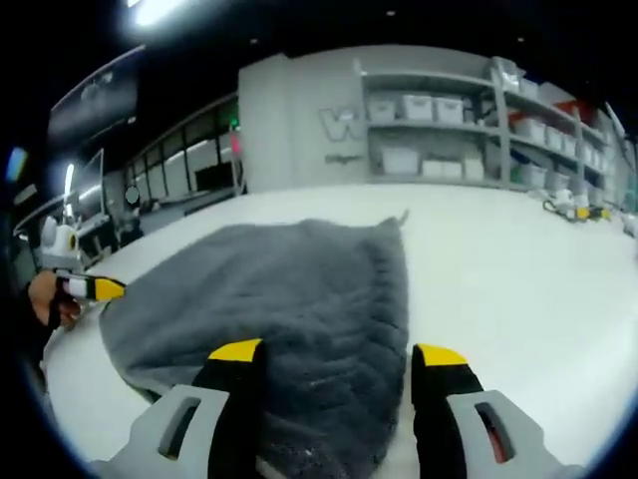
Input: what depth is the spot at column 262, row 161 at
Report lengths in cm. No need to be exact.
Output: 260 centimetres.
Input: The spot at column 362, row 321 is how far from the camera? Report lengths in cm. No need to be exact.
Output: 13 centimetres.
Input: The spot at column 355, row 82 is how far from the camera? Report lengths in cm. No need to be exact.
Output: 200 centimetres.
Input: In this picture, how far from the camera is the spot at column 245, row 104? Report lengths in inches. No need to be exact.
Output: 91 inches.
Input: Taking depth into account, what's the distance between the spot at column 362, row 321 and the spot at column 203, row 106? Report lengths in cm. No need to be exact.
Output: 451 centimetres.
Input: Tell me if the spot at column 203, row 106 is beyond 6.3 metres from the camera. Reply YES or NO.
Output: NO.
